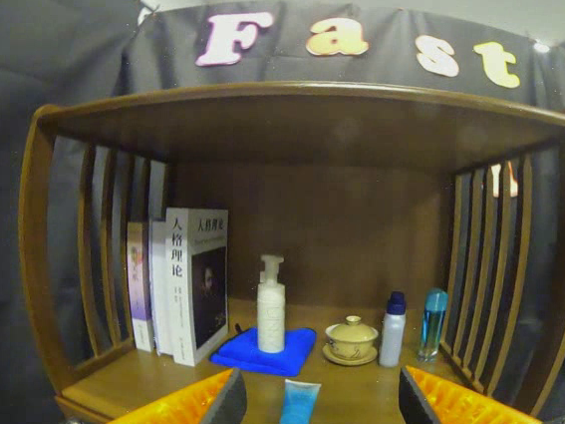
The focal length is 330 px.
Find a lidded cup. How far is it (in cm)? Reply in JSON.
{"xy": [353, 338], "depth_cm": 45.7}
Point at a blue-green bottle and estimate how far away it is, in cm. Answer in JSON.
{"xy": [433, 323], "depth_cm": 47.2}
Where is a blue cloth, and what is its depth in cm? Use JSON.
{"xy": [262, 350], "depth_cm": 47.0}
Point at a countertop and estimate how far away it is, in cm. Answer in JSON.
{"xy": [353, 421], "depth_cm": 31.3}
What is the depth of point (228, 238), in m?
0.58
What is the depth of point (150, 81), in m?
0.83
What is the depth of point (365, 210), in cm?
55.5
